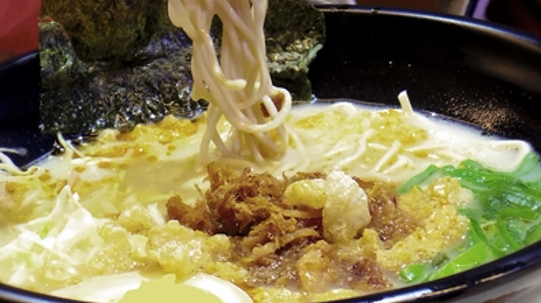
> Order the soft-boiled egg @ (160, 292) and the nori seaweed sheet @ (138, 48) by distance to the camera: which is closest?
soft-boiled egg
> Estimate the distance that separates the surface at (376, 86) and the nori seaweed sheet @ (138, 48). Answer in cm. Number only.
8.0
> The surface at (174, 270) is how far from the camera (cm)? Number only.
30.0
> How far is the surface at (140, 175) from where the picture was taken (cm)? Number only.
36.4
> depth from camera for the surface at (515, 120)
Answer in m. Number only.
0.360
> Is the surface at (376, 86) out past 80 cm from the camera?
no
